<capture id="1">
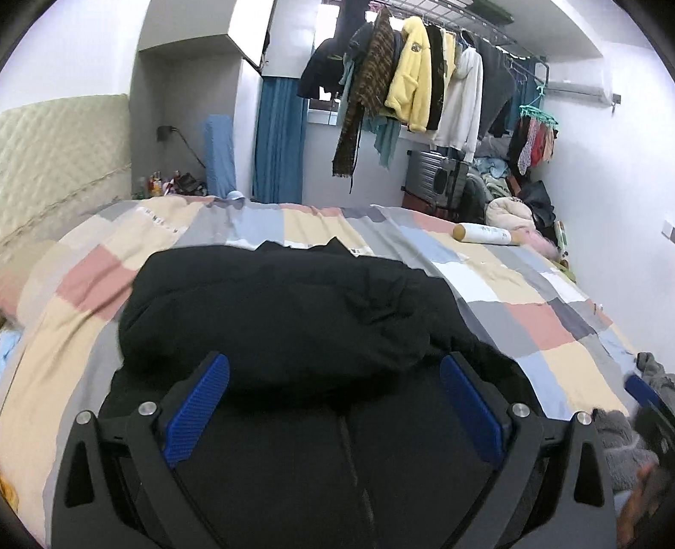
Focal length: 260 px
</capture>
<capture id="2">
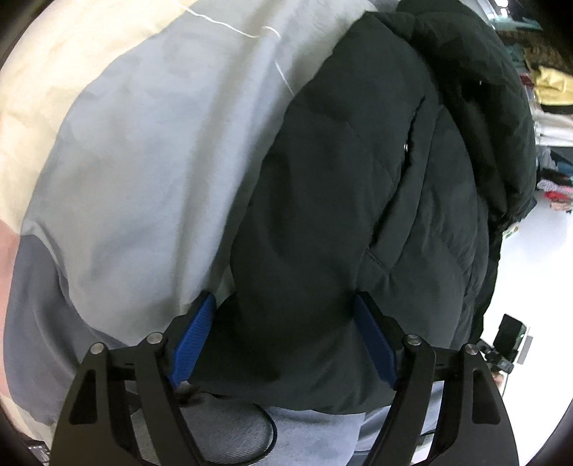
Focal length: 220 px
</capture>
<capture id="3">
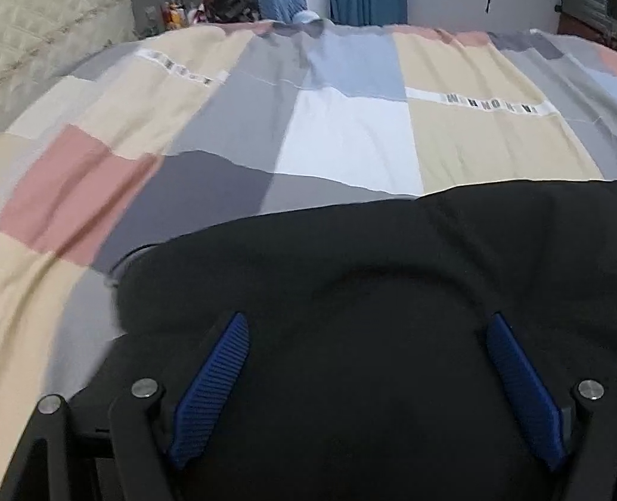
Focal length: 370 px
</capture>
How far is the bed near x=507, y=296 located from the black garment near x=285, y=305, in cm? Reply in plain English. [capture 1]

Roughly 62.2 cm.

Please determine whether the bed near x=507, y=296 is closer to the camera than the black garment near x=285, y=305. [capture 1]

No

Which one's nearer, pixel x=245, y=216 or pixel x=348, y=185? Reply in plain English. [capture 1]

Pixel x=245, y=216 sits closer.

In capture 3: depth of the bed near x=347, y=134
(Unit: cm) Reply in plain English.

Roughly 38.5 cm.

